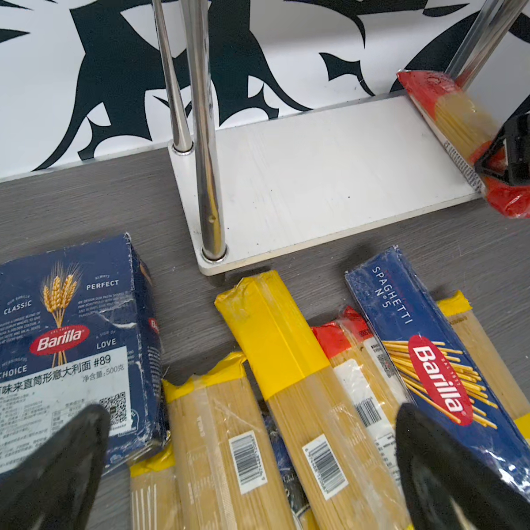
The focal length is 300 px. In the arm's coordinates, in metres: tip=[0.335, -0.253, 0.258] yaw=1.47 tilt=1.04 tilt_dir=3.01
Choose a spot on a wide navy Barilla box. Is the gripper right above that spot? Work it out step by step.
Wide navy Barilla box: at (70, 348)
Going straight down, the gripper lands at: (232, 446)
Error right in the picture ≈ -0.148 m
Error up in the picture ≈ 0.070 m
Picture right, in the arm's axes = (cos(yaw), sin(yaw)) = (cos(1.47), sin(1.47)) = (0.101, 0.995)
Picture up, in the arm's axes = (-sin(yaw), cos(yaw)) = (-0.995, 0.101)
Move = error right × picture right + error up × picture up = -0.148 × (0.101, 0.995) + 0.070 × (-0.995, 0.101) = (-0.085, -0.140) m
Target = tip + move = (0.335, -0.253) + (-0.085, -0.140) = (0.250, -0.393) m
Length of the move = √((-0.085)² + (-0.140)²) = 0.164 m
Lined up (within 0.02 m)? 0.164 ≥ 0.02, so no
